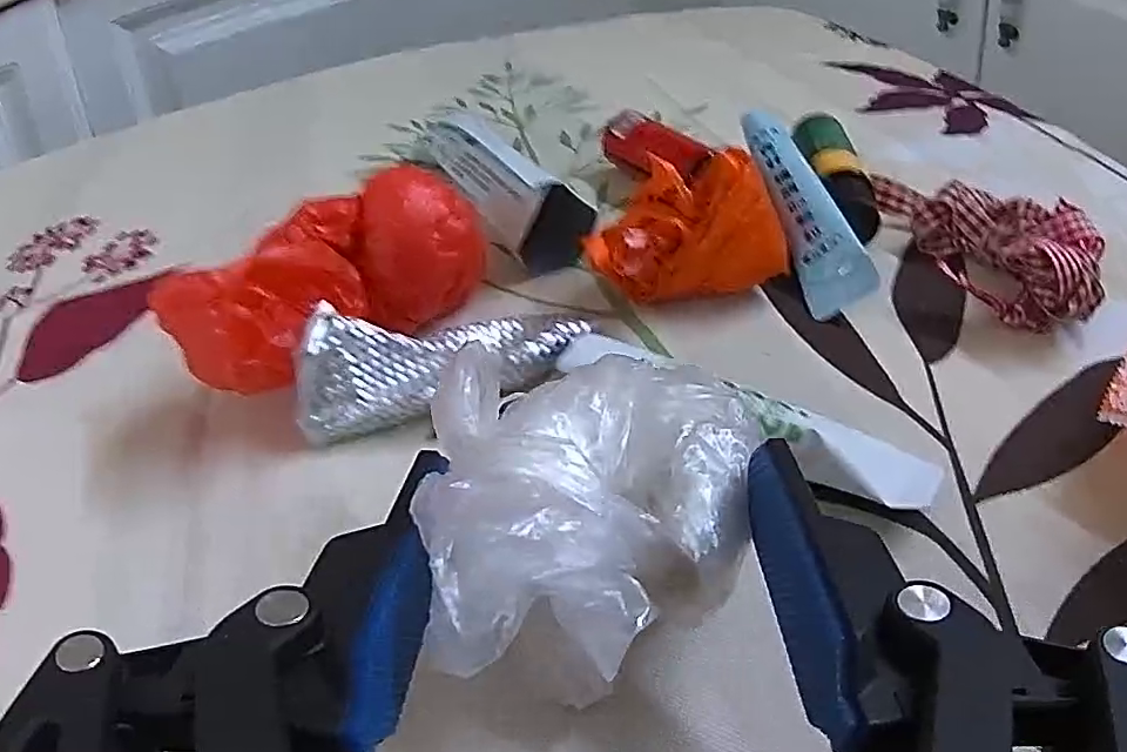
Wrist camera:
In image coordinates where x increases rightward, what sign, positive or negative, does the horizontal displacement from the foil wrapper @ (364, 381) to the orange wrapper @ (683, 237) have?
Positive
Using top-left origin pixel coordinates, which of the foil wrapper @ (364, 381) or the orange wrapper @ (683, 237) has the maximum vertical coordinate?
The foil wrapper
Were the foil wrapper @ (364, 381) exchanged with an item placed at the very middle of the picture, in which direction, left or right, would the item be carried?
Left
